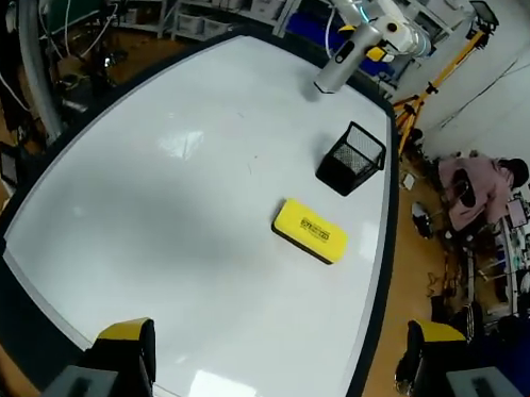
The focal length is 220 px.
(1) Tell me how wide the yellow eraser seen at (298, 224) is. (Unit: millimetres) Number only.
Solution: 54
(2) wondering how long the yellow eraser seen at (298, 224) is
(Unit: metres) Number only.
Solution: 0.109
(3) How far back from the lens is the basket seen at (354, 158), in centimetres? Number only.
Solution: 31.8
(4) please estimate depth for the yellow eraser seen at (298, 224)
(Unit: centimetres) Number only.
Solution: 30.8
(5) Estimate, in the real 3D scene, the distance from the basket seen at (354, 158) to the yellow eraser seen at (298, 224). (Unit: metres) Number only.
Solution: 0.134
